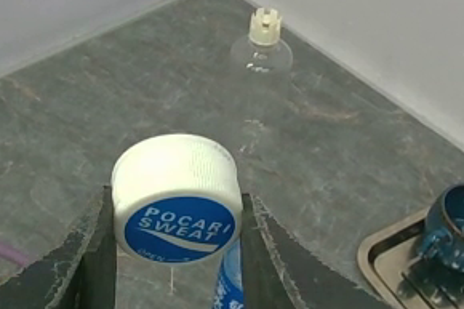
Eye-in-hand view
The white bottle cap at (176, 183) sits 129 mm from the camera.
The span of the white bottle cap at (176, 183) from edge to edge is 27 mm.
